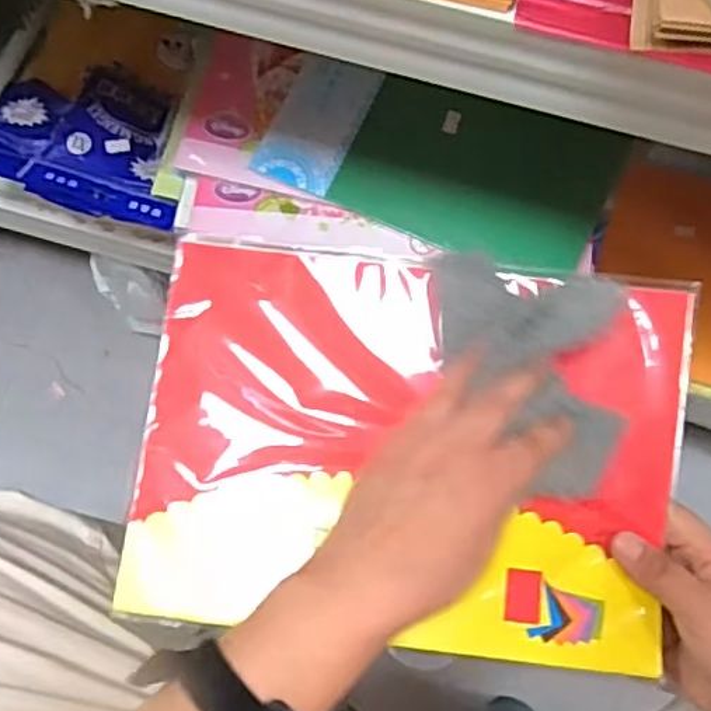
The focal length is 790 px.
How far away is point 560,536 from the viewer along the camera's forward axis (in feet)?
1.436

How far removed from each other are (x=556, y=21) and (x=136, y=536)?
0.347m

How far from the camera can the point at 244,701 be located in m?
0.338

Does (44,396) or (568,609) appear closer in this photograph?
(568,609)

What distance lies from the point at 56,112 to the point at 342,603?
0.591 m

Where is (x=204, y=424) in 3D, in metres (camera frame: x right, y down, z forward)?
(-0.086, 0.039, 0.454)

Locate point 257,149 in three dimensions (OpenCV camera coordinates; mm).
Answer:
(-84, -179, 692)

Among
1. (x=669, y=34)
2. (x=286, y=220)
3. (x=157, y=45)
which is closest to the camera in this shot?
(x=669, y=34)

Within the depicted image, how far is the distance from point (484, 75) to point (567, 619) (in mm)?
307

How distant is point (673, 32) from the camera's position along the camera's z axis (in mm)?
242

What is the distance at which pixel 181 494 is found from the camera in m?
0.446

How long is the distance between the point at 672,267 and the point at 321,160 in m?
0.381

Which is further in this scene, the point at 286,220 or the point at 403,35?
the point at 286,220

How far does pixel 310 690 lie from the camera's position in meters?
0.342

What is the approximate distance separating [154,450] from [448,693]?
0.531 metres

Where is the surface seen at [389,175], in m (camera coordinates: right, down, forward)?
(0.031, -0.164, 0.724)

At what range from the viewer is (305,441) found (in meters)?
0.457

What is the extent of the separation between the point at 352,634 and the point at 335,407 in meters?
0.148

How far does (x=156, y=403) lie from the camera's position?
1.503 ft

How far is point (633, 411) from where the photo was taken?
432 mm

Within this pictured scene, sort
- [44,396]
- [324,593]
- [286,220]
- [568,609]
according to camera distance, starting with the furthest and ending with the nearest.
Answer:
[44,396], [286,220], [568,609], [324,593]

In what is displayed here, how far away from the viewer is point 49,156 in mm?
734
